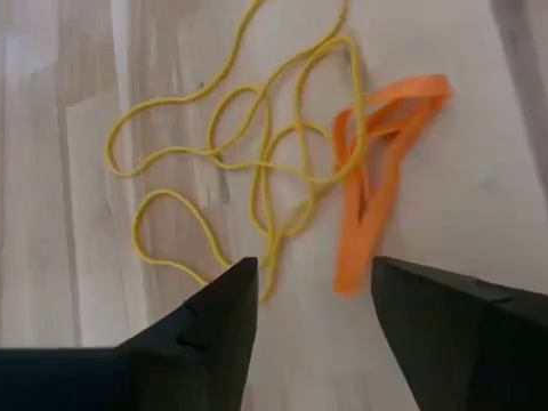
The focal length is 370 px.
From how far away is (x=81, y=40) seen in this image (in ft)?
0.735

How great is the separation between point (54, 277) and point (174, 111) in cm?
12.3

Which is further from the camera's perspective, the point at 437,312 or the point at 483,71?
the point at 483,71

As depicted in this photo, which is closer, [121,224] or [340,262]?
[340,262]

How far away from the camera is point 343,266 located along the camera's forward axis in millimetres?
140

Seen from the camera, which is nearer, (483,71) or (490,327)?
(490,327)

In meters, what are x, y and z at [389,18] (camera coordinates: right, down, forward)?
(0.045, -0.073, 0.144)

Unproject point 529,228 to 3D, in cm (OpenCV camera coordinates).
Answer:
(8.3, 0.8, 11.8)

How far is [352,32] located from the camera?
0.492 feet

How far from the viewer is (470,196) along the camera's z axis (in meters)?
0.126

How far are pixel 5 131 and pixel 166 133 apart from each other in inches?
5.61

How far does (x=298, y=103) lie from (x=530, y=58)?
83 millimetres

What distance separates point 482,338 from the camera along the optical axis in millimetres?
62

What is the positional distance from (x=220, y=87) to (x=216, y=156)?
0.033 metres

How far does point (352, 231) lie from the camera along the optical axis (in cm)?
13.8

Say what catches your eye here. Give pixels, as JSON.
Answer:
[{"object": "orange band", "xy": [380, 171]}]

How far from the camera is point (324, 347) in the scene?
0.144 m

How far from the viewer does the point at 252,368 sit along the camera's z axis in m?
0.156
